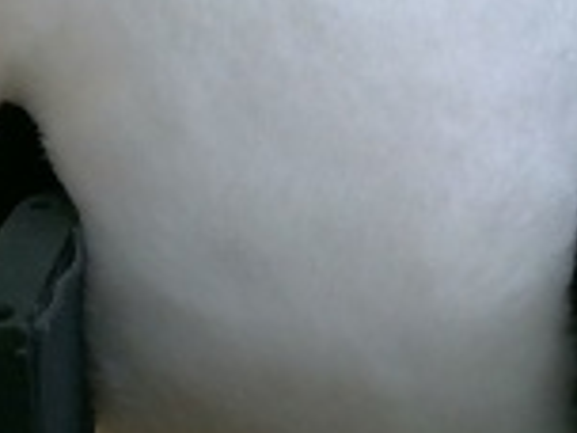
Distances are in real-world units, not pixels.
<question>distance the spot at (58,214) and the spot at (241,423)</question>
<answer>~3.0 cm</answer>
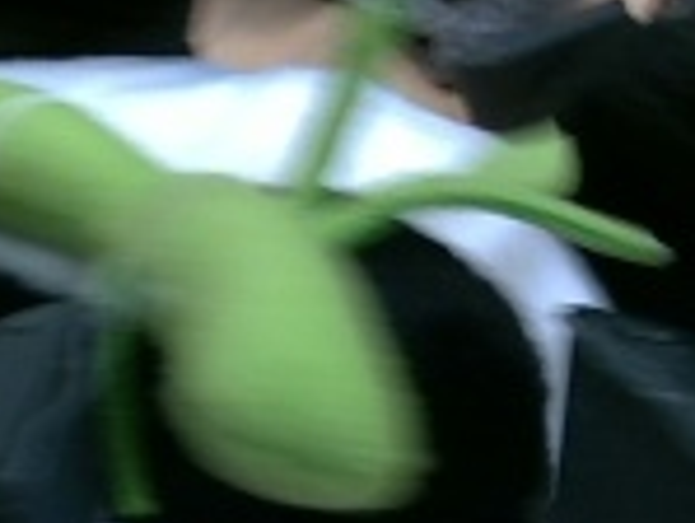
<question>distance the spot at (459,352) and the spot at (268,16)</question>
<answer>~26.7 cm</answer>
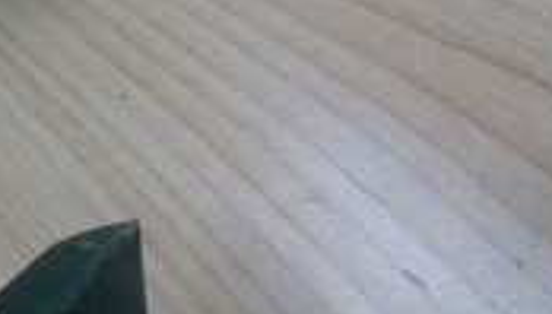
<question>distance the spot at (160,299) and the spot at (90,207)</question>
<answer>~2.6 cm</answer>
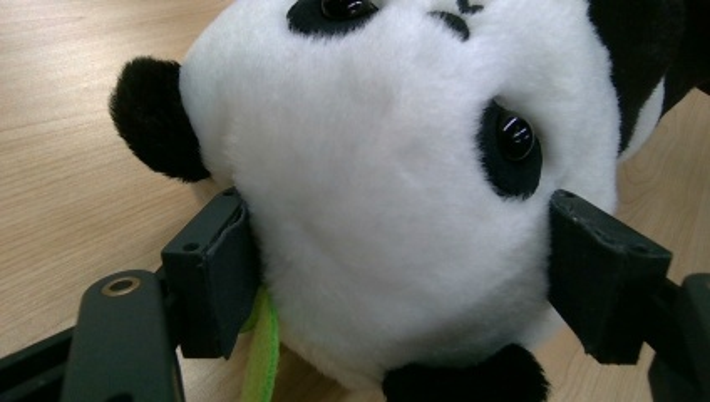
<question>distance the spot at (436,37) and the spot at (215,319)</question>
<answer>~6.3 cm</answer>
